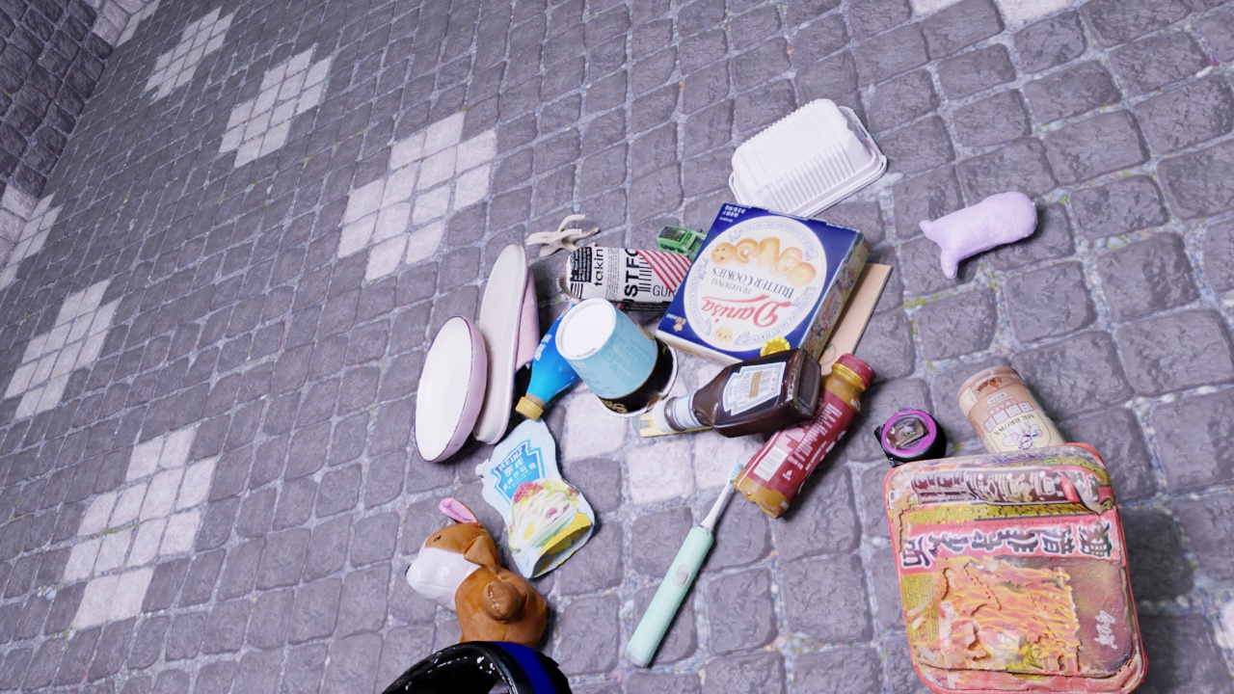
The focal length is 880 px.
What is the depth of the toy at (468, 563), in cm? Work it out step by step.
Edges: (432, 534), (534, 647)
True size ≈ 16.6 cm
Apparent size = √((534 - 432)² + (647 - 534)²) = 152 px
Depth = focal length × true size / apparent size = 880 × 16.6 / 152 = 96.1 cm
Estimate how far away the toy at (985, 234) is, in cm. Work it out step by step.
Edges: (940, 254), (1035, 204)
True size ≈ 10.9 cm
Apparent size = √((1035 - 940)² + (254 - 204)²) = 107 px
Depth = focal length × true size / apparent size = 880 × 10.9 / 107 = 89.6 cm
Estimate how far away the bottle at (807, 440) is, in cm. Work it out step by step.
Edges: (861, 359), (753, 503)
True size ≈ 17.7 cm
Apparent size = √((861 - 753)² + (503 - 359)²) = 180 px
Depth = focal length × true size / apparent size = 880 × 17.7 / 180 = 86.5 cm
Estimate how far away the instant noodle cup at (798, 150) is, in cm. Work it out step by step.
Edges: (737, 202), (864, 127)
True size ≈ 17.7 cm
Apparent size = √((864 - 737)² + (202 - 127)²) = 147 px
Depth = focal length × true size / apparent size = 880 × 17.7 / 147 = 106.0 cm
